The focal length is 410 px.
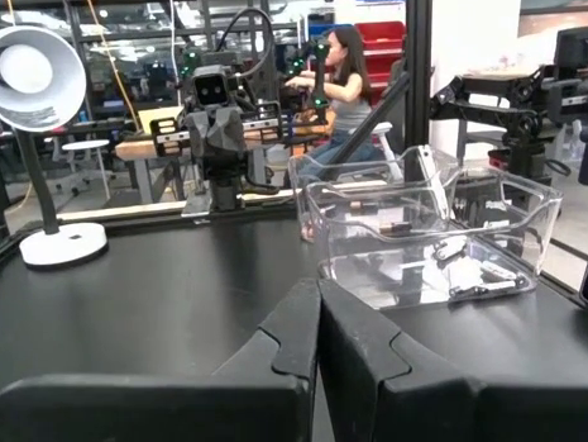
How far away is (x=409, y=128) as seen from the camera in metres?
0.734

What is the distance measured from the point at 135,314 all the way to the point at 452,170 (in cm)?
45.7

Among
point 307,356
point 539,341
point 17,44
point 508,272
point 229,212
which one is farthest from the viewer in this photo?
point 229,212

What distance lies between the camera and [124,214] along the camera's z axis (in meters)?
0.770

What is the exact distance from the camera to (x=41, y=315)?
449 mm

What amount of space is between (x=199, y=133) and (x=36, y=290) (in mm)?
299

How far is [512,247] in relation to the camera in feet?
1.495

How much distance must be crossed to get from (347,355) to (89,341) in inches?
15.50

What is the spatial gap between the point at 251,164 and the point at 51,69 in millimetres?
343

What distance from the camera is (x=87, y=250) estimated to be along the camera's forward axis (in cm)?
62.3

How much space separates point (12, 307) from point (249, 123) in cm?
38.7

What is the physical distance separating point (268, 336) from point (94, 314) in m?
0.435

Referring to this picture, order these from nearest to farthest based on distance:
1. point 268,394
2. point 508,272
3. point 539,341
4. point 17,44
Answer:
point 268,394
point 539,341
point 508,272
point 17,44

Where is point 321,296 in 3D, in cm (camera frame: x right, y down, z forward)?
(0.6, 1.7, 9.2)

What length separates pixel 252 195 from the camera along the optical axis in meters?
0.772

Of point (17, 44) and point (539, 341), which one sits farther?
point (17, 44)

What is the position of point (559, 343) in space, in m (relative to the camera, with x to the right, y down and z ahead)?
(0.227, 0.105, 0.353)

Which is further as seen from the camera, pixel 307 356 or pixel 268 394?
pixel 307 356

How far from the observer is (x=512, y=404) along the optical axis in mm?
35

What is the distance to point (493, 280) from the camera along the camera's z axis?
1.463ft

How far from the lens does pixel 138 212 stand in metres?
0.773

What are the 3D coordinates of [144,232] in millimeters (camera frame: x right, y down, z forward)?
(-256, 20, 692)
